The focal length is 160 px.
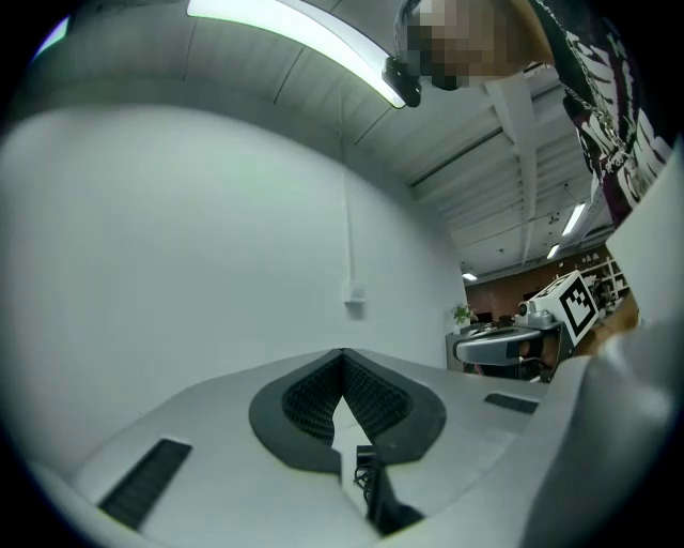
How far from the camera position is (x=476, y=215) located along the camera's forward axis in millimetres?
2019

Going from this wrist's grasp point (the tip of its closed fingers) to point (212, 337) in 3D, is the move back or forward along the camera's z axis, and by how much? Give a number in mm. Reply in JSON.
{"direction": "forward", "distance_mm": 269}

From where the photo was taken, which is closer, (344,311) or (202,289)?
(202,289)

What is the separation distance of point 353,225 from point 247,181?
0.54m

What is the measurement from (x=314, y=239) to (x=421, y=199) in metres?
1.46

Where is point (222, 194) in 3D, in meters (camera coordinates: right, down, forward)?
(-0.434, -0.288, 0.489)

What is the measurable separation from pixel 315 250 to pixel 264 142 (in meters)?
0.63

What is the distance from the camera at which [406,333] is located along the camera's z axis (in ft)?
2.86

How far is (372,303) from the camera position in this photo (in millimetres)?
773

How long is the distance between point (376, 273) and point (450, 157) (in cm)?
146.6

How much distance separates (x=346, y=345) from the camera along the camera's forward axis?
63.0 centimetres

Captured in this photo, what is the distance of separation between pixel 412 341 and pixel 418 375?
0.98m

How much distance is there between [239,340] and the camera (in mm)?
423

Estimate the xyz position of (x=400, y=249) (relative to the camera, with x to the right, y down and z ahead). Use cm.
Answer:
(41.2, -14.9, 105.8)

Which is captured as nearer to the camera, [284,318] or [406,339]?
[284,318]

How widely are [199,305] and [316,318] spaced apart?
1.294 feet

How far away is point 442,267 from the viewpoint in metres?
1.49

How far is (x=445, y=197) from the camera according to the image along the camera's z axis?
5.756 ft

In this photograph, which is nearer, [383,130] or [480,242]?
[383,130]

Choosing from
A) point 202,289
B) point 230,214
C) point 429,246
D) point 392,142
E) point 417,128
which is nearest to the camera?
point 202,289

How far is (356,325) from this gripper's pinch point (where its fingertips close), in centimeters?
60.6

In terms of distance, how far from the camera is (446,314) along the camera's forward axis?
127.7cm

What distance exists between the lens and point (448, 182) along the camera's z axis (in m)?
1.29

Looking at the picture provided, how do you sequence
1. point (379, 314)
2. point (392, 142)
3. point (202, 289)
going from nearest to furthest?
point (202, 289) → point (379, 314) → point (392, 142)

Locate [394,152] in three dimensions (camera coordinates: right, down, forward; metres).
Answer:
(0.497, -1.078, 1.226)

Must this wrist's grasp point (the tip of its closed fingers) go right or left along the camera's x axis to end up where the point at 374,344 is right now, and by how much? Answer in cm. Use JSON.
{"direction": "right", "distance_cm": 15.6}

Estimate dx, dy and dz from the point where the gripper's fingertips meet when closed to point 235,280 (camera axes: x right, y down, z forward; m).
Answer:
(-0.338, -0.024, 0.351)
